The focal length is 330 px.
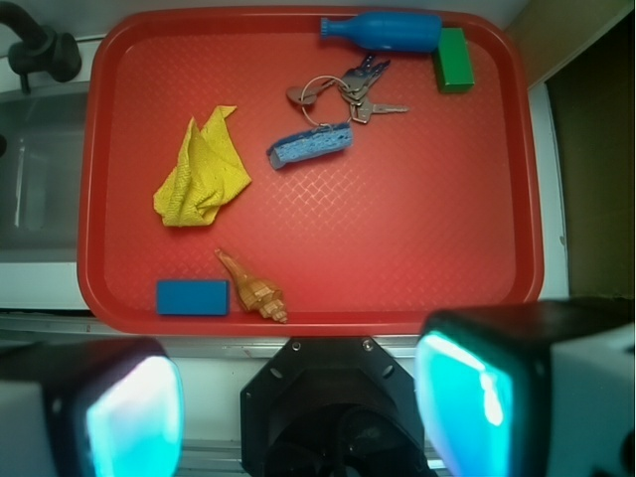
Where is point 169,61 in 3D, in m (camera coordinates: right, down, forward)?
(-0.126, -0.173, 0.301)

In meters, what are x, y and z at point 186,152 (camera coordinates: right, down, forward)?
(-0.095, -0.074, 0.265)

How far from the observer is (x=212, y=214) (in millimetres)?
280

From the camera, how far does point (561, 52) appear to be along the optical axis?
0.253 metres

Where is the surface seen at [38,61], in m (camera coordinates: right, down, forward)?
(-0.243, -0.168, 0.272)

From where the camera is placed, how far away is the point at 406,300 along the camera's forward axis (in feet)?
0.948

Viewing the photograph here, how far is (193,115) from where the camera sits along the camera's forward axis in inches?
11.72

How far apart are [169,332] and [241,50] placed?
266 millimetres

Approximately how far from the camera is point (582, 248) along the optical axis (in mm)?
279

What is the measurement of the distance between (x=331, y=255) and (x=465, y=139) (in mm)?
168

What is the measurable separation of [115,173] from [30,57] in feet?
0.441

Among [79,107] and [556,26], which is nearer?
[556,26]

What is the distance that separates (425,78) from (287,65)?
132mm

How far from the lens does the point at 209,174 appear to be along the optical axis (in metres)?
0.275

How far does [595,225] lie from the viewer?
26.6 centimetres

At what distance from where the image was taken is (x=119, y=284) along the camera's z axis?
28.6 cm

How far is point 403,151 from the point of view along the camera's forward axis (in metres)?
0.299

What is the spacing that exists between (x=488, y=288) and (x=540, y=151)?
0.146m

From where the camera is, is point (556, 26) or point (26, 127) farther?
point (26, 127)

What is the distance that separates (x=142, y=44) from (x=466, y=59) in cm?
31.0
